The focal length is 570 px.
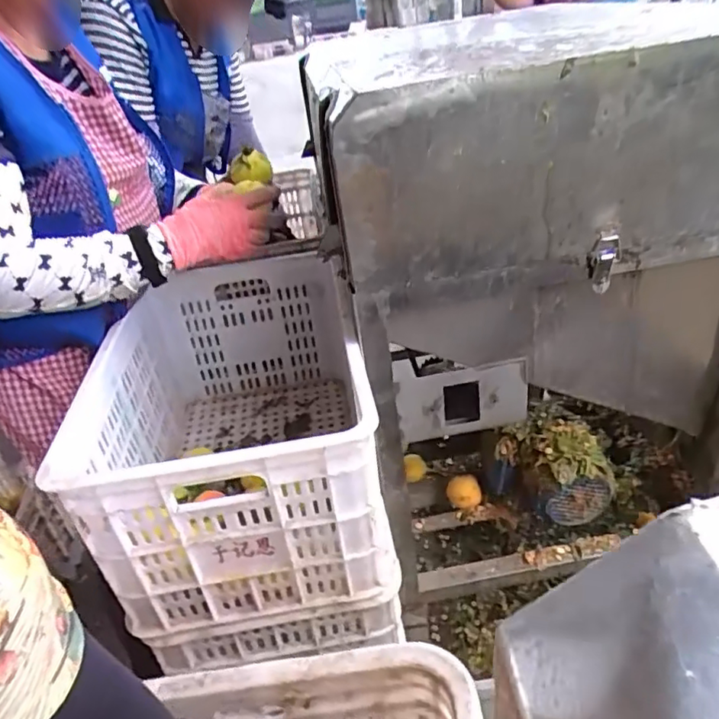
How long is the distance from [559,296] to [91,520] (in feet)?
2.11

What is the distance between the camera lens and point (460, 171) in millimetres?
666

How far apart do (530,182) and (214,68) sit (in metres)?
0.76

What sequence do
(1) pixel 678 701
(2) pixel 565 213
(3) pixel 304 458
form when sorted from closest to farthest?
(1) pixel 678 701
(3) pixel 304 458
(2) pixel 565 213

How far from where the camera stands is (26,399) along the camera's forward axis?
0.86 m

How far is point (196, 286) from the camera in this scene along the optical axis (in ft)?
3.36

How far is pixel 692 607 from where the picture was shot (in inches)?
3.62

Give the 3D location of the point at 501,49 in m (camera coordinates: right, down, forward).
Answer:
(0.179, -0.389, 0.721)

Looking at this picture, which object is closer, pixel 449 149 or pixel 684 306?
pixel 449 149

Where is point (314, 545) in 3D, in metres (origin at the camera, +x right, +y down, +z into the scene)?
(-0.055, 0.225, 0.693)

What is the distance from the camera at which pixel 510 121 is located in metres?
0.62

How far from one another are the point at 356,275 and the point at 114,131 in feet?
1.36

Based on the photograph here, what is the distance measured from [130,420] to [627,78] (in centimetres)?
78.6

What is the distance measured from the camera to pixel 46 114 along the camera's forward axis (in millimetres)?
694

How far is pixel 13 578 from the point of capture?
245 millimetres

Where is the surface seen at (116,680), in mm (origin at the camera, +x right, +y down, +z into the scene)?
(-134, 177, 316)

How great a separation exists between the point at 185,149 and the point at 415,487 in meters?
0.86

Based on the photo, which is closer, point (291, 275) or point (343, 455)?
point (343, 455)

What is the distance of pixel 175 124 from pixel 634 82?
820mm

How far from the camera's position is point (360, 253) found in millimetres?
679

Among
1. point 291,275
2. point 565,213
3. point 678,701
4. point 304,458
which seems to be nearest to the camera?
point 678,701

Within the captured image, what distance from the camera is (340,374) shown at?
3.699 feet

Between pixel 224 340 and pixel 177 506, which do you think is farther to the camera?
pixel 224 340
